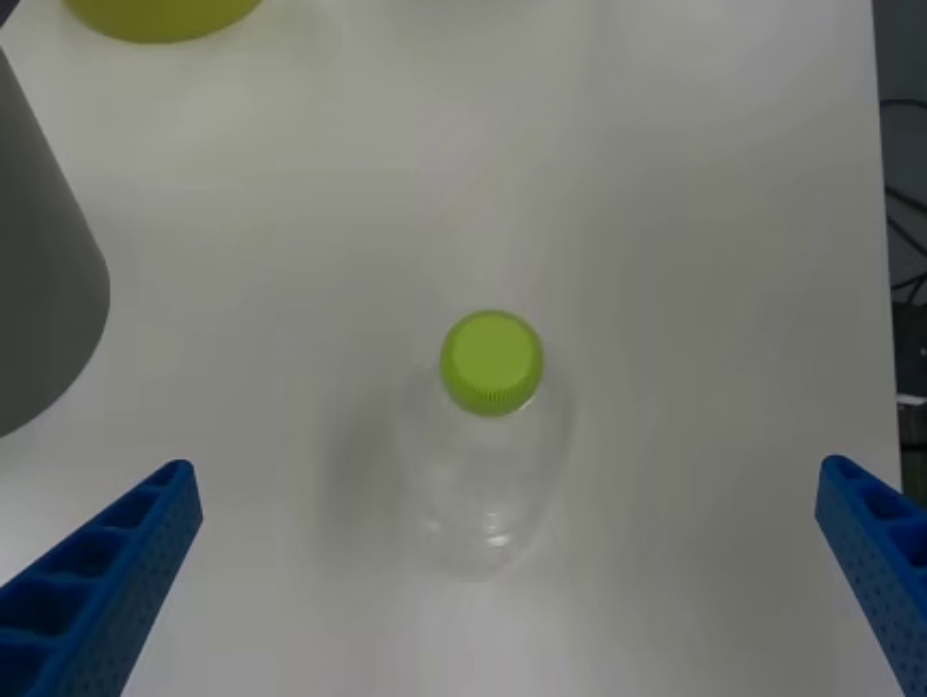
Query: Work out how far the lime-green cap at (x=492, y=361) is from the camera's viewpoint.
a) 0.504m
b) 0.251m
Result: b
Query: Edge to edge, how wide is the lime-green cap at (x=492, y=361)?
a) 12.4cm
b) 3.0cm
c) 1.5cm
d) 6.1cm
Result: b
